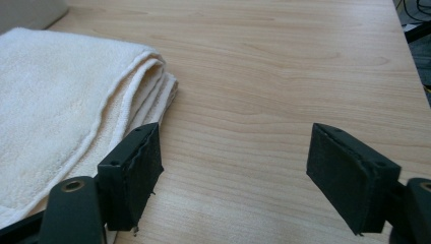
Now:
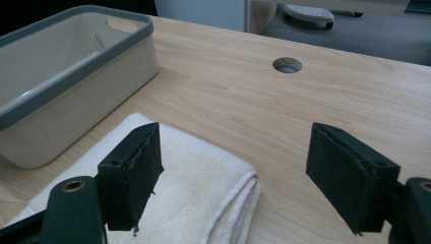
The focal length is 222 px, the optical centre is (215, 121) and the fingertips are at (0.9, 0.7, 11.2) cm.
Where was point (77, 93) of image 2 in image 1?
out of view
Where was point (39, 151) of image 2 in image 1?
out of view
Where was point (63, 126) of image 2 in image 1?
out of view
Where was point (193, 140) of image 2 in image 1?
[85, 38]
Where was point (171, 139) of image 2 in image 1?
[59, 40]
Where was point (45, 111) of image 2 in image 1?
out of view
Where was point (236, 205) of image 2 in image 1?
[132, 82]
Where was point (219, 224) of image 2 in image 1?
[113, 104]
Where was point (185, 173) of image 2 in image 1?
[76, 68]
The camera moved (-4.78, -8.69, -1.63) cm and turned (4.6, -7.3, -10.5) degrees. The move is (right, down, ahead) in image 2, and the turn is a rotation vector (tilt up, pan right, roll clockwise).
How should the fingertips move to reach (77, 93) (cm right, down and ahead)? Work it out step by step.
Match in image 1: out of view, so can't triangulate
Depth by eye ≈ 26.4 cm
Right of the camera = (x - centre x) · depth / focal length = (77 - 215) · 26.4 / 222 = -16.4 cm
Down from the camera = (y - centre y) · depth / focal length = (93 - 121) · 26.4 / 222 = -3.3 cm
Offset = (right, down, depth) - fingertips = (-16.4, -3.3, 26.4) - (0.9, 0.7, 11.2) = (-17.3, -4.0, 15.2) cm
Is that point where the fingertips would close? no
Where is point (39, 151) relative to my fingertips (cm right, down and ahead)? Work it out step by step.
Match in image 1: out of view, so can't triangulate
Depth by eye ≈ 25.2 cm
Right of the camera ≈ -20.2 cm
Down from the camera ≈ 3.5 cm
Offset = (right, down, depth) - fingertips = (-20.2, 3.5, 25.2) - (0.9, 0.7, 11.2) = (-21.1, 2.8, 14.0) cm
Is that point where the fingertips would close? no
